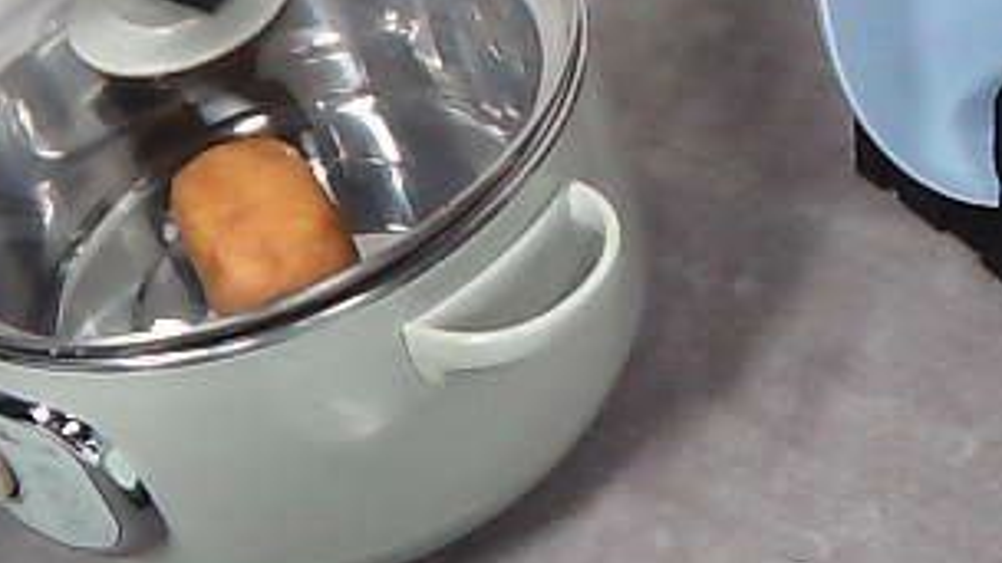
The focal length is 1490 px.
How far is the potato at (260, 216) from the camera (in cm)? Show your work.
Physical size ≈ 5.1 cm
Edge pixels: (184, 255), (320, 187)
Size in the image = sqrt((320 - 184)^2 + (255 - 187)^2) = 152 px
Depth = focal length * physical size / size in the image = 1490 * 5.1 / 152 = 50.0 cm
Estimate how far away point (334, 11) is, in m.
0.533
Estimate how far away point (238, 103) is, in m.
0.550
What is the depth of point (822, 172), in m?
0.590
